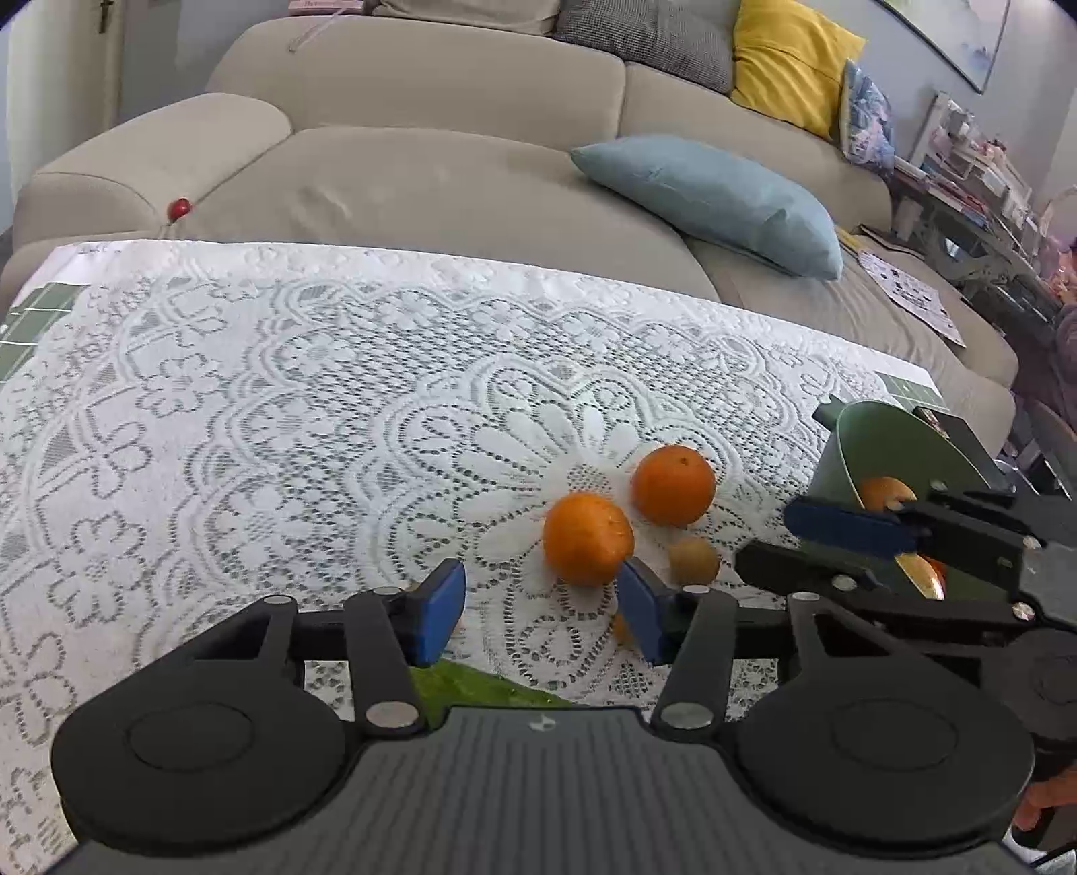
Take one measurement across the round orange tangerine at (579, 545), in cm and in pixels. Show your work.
Actual span ≈ 4.2 cm
Edges: (556, 574), (614, 504)
Span in pixels = √((614 - 556)² + (574 - 504)²) = 91 px
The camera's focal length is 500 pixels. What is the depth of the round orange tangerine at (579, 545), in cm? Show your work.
Depth = focal length · actual span / span in pixels = 500 · 4.2 / 91 = 23.1 cm
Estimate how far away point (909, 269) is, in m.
1.031
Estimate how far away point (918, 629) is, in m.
0.103
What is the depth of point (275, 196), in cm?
50.2
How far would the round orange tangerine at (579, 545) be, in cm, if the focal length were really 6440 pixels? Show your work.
Depth = focal length · actual span / span in pixels = 6440 · 4.2 / 91 = 297.2 cm
